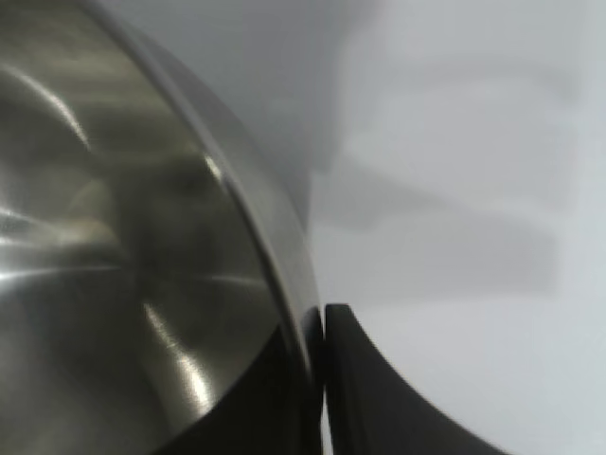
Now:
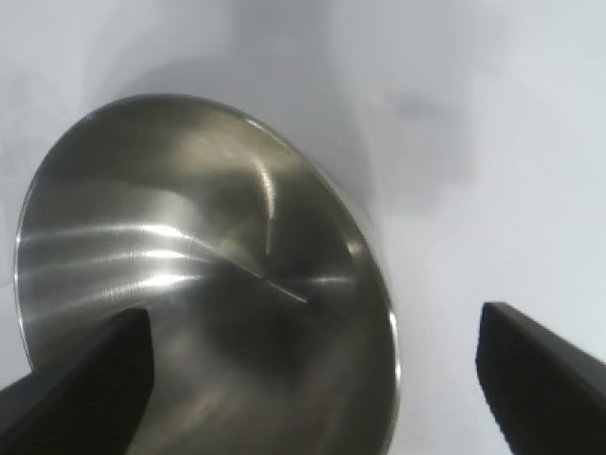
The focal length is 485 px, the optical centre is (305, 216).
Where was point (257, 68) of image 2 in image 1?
out of view
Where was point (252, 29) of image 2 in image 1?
out of view
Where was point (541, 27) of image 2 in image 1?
out of view
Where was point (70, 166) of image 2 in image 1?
out of view
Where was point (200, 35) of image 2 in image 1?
out of view
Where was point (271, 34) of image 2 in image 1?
out of view
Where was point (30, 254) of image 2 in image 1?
out of view
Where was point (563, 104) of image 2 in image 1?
out of view
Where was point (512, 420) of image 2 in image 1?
on the gripper
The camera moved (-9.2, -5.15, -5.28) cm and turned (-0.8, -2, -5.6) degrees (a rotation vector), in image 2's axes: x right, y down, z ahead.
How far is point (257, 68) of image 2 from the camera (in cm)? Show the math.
Match in image 1: out of view, so can't triangulate
Estimated depth ≈ 29.4 cm
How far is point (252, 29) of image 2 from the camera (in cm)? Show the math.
Match in image 1: out of view, so can't triangulate
Estimated depth ≈ 29.2 cm
